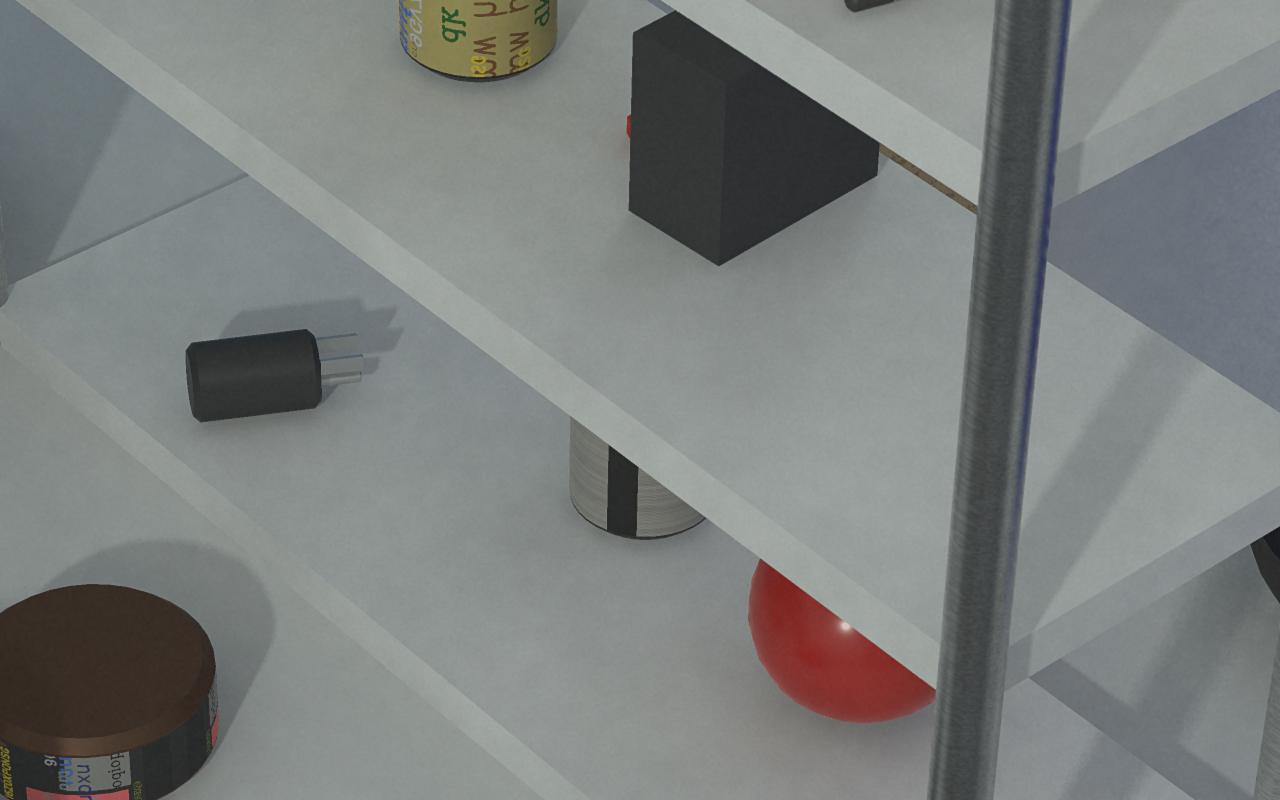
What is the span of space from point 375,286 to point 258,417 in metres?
0.089

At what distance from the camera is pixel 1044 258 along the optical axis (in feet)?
3.665

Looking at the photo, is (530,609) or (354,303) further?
(354,303)

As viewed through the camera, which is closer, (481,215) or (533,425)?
(481,215)

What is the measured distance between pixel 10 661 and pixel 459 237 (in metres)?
0.216

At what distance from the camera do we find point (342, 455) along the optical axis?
5.083ft

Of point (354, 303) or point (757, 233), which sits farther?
point (354, 303)

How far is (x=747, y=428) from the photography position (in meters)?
1.294

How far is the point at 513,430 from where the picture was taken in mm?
1563

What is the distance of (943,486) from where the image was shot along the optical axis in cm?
127.5

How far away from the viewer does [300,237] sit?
1652mm

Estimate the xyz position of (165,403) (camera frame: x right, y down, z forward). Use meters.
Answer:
(-0.173, 0.001, 1.571)

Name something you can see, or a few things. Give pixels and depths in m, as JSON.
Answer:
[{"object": "box", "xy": [730, 143], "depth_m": 1.330}]

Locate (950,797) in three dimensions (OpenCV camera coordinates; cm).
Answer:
(8.9, 11.4, 123.1)

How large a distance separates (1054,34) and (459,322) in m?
0.333

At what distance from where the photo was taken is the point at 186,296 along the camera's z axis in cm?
162.2

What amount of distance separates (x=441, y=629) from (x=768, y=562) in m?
0.233

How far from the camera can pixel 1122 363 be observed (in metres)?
1.323
